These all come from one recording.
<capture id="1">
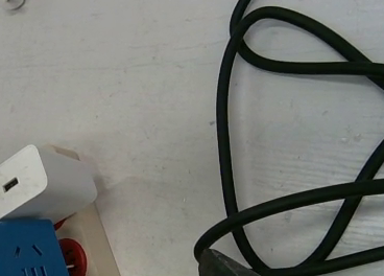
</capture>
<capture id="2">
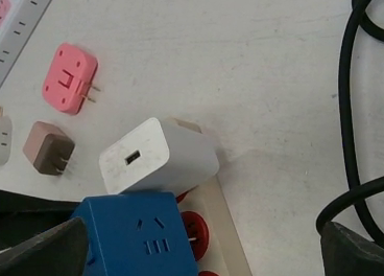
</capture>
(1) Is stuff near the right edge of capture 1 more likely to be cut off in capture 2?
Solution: Yes
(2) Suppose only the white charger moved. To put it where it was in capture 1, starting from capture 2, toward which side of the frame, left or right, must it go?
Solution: Left
